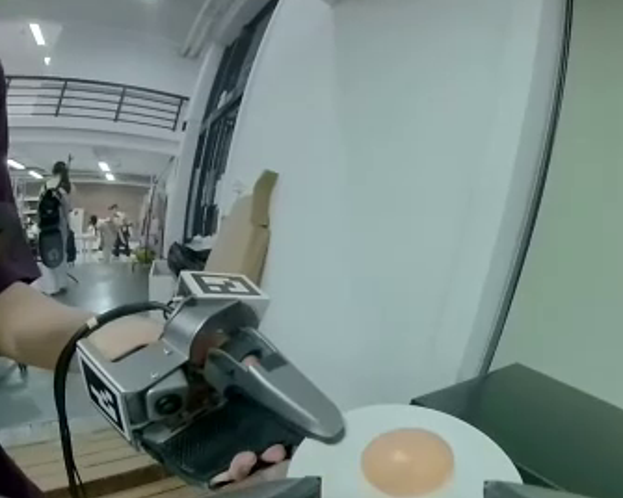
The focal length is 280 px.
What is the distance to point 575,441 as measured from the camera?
0.161 m

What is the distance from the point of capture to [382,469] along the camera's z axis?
121mm

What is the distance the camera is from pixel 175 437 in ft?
0.556

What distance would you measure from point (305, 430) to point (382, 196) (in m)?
0.941

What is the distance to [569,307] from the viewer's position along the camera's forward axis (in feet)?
1.778

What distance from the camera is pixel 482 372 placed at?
699 mm

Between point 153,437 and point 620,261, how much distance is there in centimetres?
94.6

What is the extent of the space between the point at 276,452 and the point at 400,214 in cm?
86.2

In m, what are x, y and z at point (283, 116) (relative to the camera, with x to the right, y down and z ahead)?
(-0.196, -0.830, 1.856)

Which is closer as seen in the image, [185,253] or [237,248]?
[237,248]

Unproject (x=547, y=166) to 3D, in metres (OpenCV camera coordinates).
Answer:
(0.669, -0.306, 0.682)

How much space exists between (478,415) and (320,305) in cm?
99.7

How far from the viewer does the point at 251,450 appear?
0.531ft

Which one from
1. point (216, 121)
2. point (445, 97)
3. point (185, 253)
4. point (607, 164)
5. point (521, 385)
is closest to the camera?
point (521, 385)

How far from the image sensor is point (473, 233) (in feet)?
2.244

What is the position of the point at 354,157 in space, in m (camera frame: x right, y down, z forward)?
(0.160, -0.379, 1.187)

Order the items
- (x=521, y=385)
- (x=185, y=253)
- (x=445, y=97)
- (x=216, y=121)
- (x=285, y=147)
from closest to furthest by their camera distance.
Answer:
(x=521, y=385) < (x=445, y=97) < (x=285, y=147) < (x=185, y=253) < (x=216, y=121)

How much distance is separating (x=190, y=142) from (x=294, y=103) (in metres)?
4.589

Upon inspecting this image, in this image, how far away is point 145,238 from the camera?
489.9 centimetres

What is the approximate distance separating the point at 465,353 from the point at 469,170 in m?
0.527

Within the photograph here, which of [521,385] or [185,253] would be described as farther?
[185,253]

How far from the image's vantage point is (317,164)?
1415 millimetres

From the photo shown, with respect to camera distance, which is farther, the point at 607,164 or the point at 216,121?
the point at 216,121
